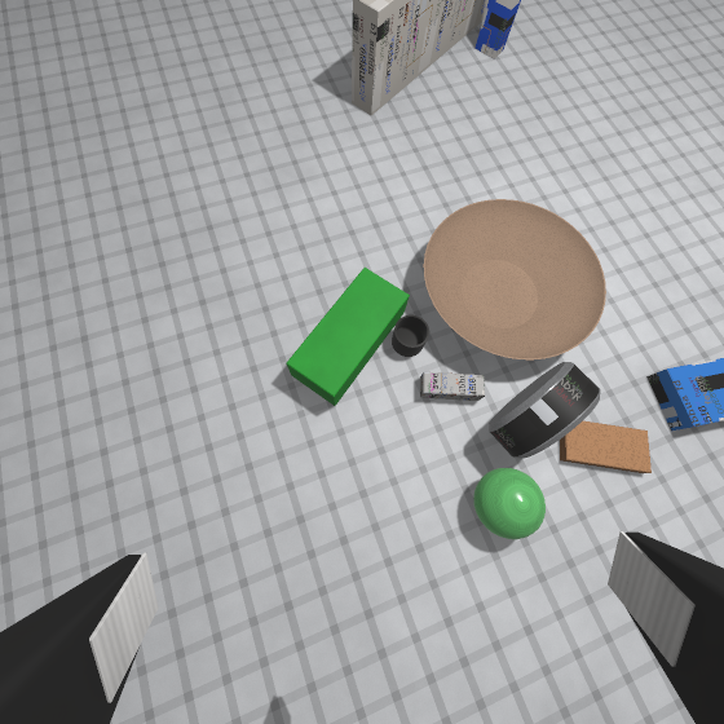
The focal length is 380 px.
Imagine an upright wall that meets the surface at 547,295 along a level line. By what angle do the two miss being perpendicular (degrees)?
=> 31 degrees
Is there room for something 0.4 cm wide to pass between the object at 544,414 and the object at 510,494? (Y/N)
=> Y
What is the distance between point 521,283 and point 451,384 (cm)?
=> 14.0 cm
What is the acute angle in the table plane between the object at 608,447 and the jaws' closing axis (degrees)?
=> 11 degrees
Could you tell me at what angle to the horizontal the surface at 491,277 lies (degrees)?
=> 0 degrees
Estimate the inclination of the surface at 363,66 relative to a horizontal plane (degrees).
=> 90 degrees
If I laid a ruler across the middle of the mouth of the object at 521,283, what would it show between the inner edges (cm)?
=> 16.5 cm
